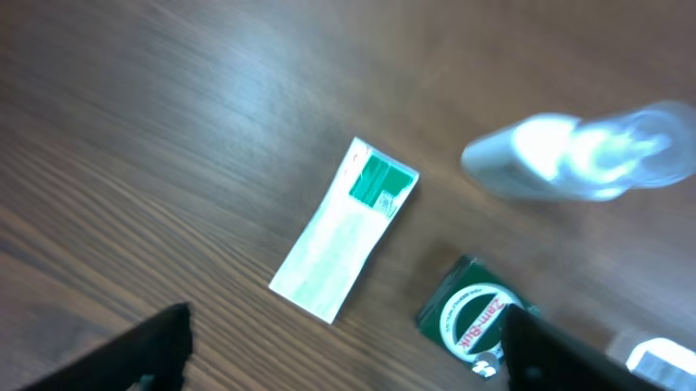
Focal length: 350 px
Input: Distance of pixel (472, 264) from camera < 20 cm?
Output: no
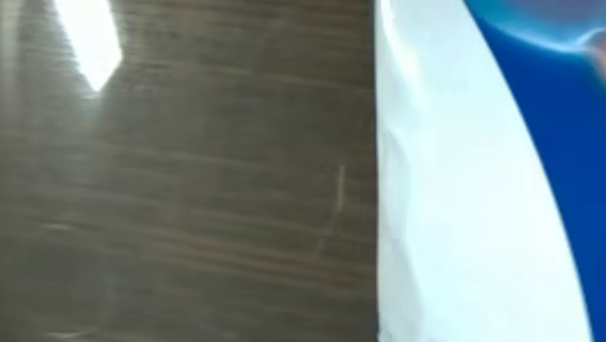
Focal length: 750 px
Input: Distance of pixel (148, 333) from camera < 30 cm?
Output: yes
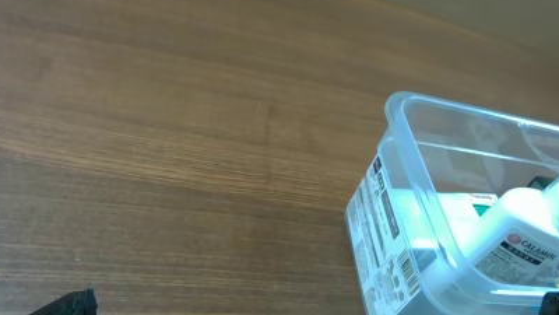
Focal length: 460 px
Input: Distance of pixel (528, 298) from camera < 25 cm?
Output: yes
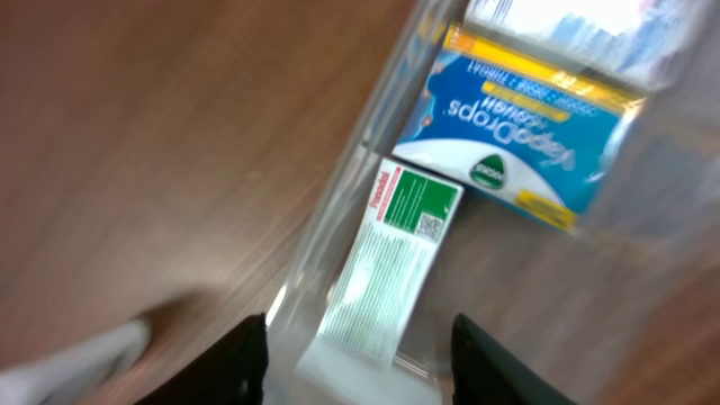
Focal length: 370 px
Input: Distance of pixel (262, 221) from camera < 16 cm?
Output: no
